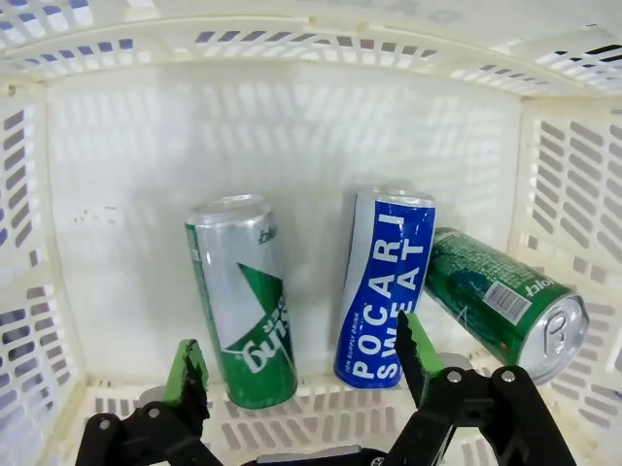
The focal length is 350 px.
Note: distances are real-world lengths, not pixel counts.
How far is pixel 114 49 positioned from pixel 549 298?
0.786 feet

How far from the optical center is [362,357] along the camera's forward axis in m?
0.219

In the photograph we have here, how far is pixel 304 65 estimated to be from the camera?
0.203 meters

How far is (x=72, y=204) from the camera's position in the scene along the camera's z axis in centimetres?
20.1

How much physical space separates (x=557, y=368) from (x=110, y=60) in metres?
0.294

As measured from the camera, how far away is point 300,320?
25.4 cm

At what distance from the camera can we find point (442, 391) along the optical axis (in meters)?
0.094

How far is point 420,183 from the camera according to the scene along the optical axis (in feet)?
0.788

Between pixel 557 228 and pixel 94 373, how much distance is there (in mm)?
382

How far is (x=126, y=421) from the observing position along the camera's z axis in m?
0.085

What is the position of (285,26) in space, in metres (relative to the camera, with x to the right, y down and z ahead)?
(-0.012, -0.089, 0.128)

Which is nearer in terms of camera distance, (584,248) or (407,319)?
(407,319)

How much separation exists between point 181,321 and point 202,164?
0.113 metres

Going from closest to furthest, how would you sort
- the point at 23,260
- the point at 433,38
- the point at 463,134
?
the point at 433,38, the point at 23,260, the point at 463,134

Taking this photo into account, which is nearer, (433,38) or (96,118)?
(433,38)

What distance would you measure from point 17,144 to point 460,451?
0.347 m

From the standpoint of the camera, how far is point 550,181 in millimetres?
222

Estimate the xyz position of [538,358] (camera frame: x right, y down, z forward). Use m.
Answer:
(0.107, 0.056, 0.136)

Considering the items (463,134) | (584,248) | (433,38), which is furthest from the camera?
(463,134)

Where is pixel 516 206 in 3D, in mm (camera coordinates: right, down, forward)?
(168, -28, 257)

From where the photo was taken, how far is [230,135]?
20.9 cm

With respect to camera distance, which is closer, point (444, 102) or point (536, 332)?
point (536, 332)

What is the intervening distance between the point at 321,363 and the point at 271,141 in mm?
172
